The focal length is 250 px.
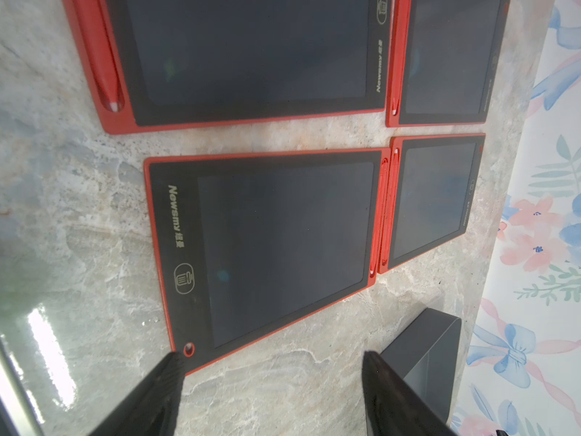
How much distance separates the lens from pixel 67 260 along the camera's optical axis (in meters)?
0.119

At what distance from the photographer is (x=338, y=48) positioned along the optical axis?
0.620 feet

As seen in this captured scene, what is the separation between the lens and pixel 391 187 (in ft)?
0.890

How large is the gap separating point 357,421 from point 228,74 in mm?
436

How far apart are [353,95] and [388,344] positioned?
0.316 metres

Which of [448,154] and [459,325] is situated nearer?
[448,154]

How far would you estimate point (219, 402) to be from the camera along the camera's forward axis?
0.201m

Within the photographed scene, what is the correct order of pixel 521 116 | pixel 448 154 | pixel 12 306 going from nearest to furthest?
pixel 12 306, pixel 448 154, pixel 521 116

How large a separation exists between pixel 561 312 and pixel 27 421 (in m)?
0.779

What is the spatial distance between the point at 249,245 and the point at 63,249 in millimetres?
108

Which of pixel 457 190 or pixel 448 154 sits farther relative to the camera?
pixel 457 190

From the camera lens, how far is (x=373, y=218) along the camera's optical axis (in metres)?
0.266

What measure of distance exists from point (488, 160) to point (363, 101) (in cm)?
32.3

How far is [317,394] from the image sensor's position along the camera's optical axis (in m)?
0.282

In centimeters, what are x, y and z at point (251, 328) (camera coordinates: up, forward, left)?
(-8.6, 20.0, 3.3)

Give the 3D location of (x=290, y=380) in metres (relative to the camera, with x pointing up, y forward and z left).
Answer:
(-0.155, 0.248, 0.001)

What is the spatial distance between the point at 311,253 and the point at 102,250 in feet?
0.511

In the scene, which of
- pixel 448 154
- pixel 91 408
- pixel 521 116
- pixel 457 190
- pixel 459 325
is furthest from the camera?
pixel 521 116

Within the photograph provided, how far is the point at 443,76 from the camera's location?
282 millimetres

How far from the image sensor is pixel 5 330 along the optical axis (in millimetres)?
110

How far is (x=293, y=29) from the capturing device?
16.4cm

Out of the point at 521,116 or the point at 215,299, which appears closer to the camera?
the point at 215,299

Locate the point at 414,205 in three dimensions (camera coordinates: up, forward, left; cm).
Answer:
(1.4, 30.7, -14.7)
